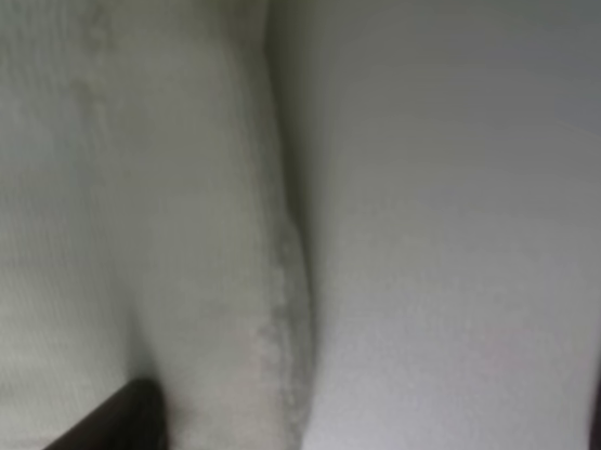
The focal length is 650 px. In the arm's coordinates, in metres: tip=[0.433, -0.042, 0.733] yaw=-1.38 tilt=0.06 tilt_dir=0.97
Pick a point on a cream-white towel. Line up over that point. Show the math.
Cream-white towel: at (142, 251)
Where the gripper would land: (370, 403)
Gap right in the picture ≈ -0.037 m
Gap up in the picture ≈ 0.034 m
Picture right, in the arm's axes = (cos(yaw), sin(yaw)) = (cos(-1.38), sin(-1.38)) = (0.190, -0.982)
Picture up, in the arm's axes = (-sin(yaw), cos(yaw)) = (0.982, 0.190)
Move = gap right × picture right + gap up × picture up = -0.037 × (0.190, -0.982) + 0.034 × (0.982, 0.190) = (0.026, 0.043) m
Goal = tip + move = (0.433, -0.042) + (0.026, 0.043) = (0.459, 0.001) m
Length of the move = √(0.026² + 0.043²) = 0.050 m
Lined up to begin with (within 0.02 m)? 0.050 ≥ 0.02, so no
